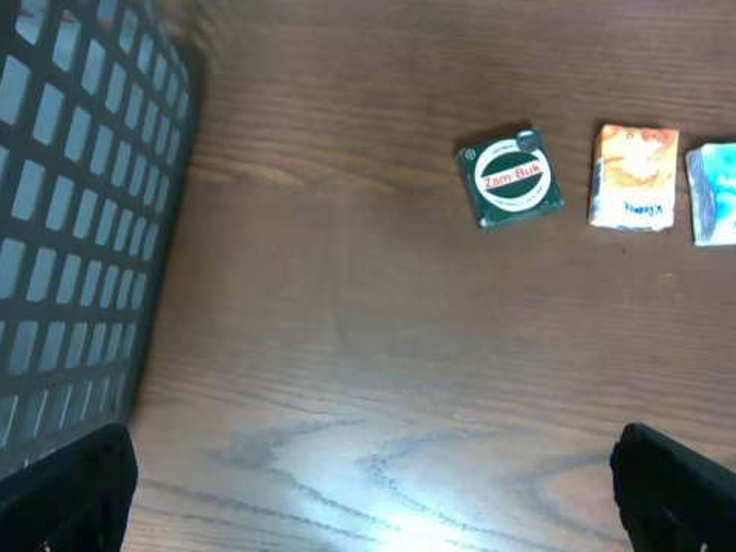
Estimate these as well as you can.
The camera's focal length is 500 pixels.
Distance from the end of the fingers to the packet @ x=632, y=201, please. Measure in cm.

34.1

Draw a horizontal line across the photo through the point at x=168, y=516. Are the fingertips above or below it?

above

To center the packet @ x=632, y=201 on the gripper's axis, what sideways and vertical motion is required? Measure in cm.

right: 19.3, down: 3.7

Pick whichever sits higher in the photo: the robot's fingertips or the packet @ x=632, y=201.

the packet @ x=632, y=201

